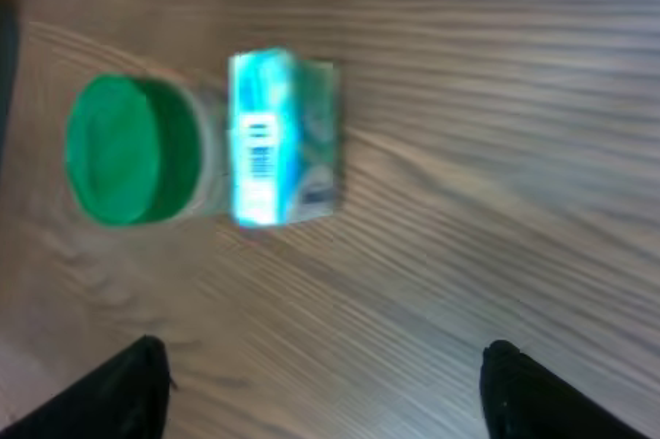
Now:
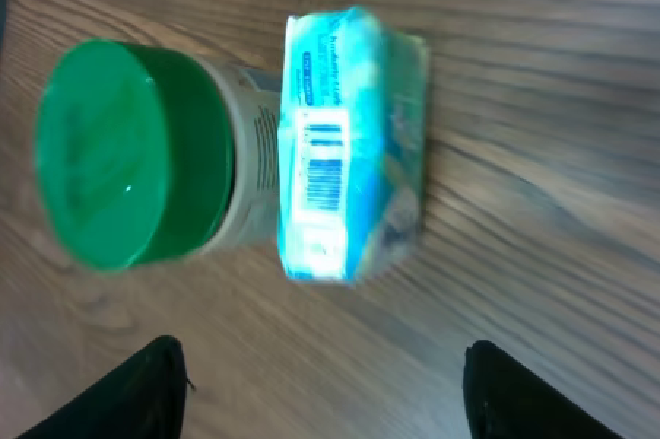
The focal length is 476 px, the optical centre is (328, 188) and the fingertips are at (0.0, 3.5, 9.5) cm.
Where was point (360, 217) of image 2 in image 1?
[283, 181]
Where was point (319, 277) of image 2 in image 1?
[259, 223]
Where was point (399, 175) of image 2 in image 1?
[313, 156]
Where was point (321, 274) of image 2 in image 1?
[261, 221]
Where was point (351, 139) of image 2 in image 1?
[277, 132]
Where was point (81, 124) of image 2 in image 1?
[96, 131]
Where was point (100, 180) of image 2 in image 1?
[111, 167]
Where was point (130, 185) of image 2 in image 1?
[133, 169]
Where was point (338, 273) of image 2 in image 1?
[271, 219]
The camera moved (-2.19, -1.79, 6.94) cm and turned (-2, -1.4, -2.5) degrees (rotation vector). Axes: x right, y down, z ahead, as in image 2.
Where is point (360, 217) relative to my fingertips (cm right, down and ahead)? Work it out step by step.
Same point in image 1: (283, 181)
Lens distortion: small
Corrected for the turn = (283, 181) rotated by (2, 1.4, 2.5) degrees = (295, 163)
Disparity in x = 295 - 360 = -65 px
Pixels from centre = 295 - 328 = -33 px
Depth = (focal length * move right - pixels from centre * move ahead) / disparity = (476 * (-2.19) - (-33) * 6.94) / (-65) = (-1042.44 - (-229.02)) / (-65) = -813.42 / (-65) = 12.5 cm
Right of the camera = (x - centre x) * depth / focal length = (360 - 328) * 12.5 / 476 = 0.8 cm
Down from the camera = (y - centre y) * depth / focal length = (217 - 188) * 12.5 / 476 = 0.8 cm
From the fingertips = (right, down, depth) - fingertips = (0.8, 0.8, 12.5) - (0.0, 3.5, 9.5) = (0.8, -2.7, 3.0) cm
Between the fingers? no
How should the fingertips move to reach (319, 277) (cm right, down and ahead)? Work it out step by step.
Same point in image 1: (259, 223)
Lens distortion: small
Corrected for the turn = (259, 223) rotated by (2, 1.4, 2.5) degrees = (270, 203)
Disparity in y = 203 - 277 = -74 px
Pixels from centre = 203 - 188 = 15 px
Depth = (focal length * move down - pixels from centre * move ahead) / disparity = (476 * (-1.79) - 15 * 6.94) / (-74) = (-852.04 - 104.1) / (-74) = -956.14 / (-74) = 12.9 cm
Right of the camera = (x - centre x) * depth / focal length = (319 - 328) * 12.9 / 476 = -0.2 cm
Down from the camera = (y - centre y) * depth / focal length = (277 - 188) * 12.9 / 476 = 2.4 cm
From the fingertips = (right, down, depth) - fingertips = (-0.2, 2.4, 12.9) - (0.0, 3.5, 9.5) = (-0.2, -1.1, 3.4) cm
Between the fingers? no
